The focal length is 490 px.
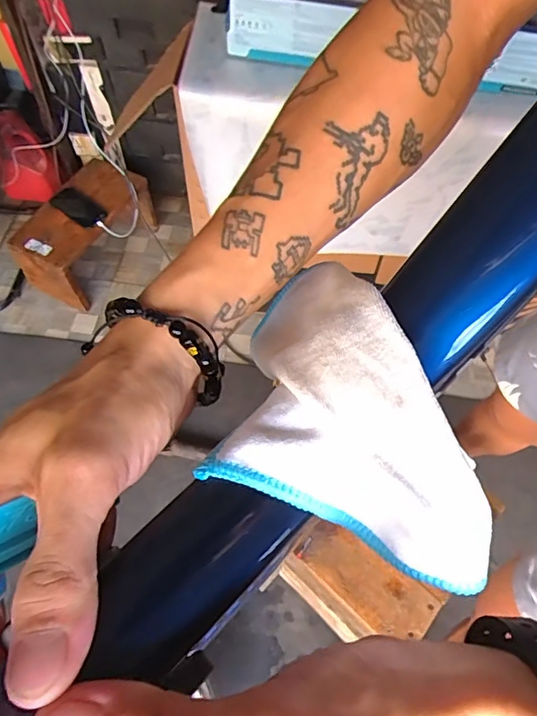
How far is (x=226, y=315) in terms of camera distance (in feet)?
0.736

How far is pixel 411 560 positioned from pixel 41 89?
1.659m

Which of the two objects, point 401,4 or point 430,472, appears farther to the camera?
point 401,4

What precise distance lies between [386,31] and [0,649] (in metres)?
0.311

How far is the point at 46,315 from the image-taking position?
4.797 feet

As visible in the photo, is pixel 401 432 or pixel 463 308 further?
pixel 463 308

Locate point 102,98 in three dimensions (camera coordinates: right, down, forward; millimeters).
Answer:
(-504, -791, 1500)

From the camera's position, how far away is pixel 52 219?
134.2cm

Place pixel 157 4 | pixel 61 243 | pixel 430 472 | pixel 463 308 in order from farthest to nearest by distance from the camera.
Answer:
pixel 61 243 → pixel 157 4 → pixel 463 308 → pixel 430 472

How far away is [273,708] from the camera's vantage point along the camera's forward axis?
0.140 m

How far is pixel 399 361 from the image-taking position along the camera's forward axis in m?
0.201

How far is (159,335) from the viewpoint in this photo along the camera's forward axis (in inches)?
8.04

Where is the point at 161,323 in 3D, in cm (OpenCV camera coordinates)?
(-4.4, -1.4, 20.2)

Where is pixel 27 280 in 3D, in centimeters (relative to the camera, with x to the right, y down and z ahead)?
(-70.4, -22.6, 145.3)

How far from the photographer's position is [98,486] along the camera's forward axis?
16.5cm

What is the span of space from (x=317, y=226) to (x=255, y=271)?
0.042 metres

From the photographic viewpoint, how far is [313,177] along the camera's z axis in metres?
0.232

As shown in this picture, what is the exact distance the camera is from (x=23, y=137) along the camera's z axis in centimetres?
141.7

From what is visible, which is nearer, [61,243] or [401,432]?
[401,432]

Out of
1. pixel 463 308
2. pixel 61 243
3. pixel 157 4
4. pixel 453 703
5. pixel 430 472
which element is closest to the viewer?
pixel 453 703

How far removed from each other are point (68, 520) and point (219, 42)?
1050 millimetres

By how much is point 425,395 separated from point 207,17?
3.492 feet

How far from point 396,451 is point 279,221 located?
116mm
